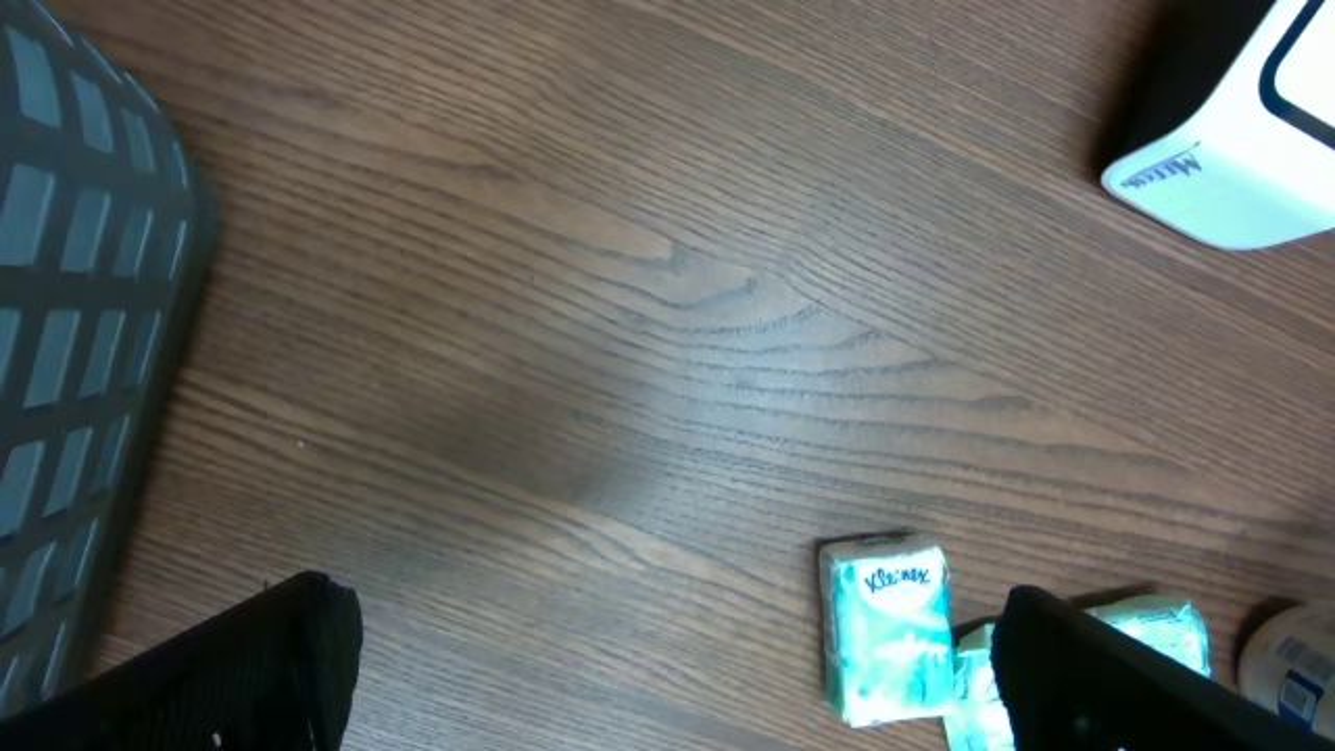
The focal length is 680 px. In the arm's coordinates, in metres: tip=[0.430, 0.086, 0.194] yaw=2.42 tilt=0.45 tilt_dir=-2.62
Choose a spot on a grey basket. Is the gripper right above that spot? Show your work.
Grey basket: pixel (109, 215)
Spot straight below the gripper: (597, 441)
Offset right in the picture ≈ -0.138 m
Offset up in the picture ≈ 0.074 m
Picture right, in the arm's axes = (cos(yaw), sin(yaw)) = (cos(2.42), sin(2.42)) = (-0.751, 0.661)
Picture up, in the arm's axes = (-sin(yaw), cos(yaw)) = (-0.661, -0.751)
Move = offset right × picture right + offset up × picture up = -0.138 × (-0.751, 0.661) + 0.074 × (-0.661, -0.751) = (0.055, -0.147) m
Target = tip + move = (0.430, 0.086) + (0.055, -0.147) = (0.485, -0.061) m
Distance to move = √(0.055² + (-0.147)²) = 0.157 m
Lined up (within 0.02 m)? 0.157 ≥ 0.02, so no
